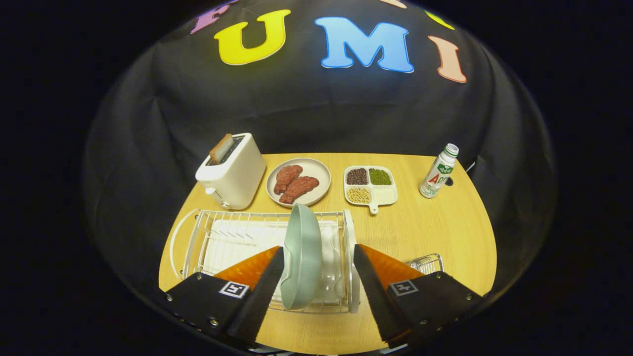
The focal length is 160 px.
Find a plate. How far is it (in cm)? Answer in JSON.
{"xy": [315, 169], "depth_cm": 52.5}
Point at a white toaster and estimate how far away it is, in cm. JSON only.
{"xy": [229, 178], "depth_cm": 35.6}
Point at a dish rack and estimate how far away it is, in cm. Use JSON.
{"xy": [231, 235], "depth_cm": 36.4}
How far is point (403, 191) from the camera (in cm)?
45.2
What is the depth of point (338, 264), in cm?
30.8
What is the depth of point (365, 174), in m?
0.497
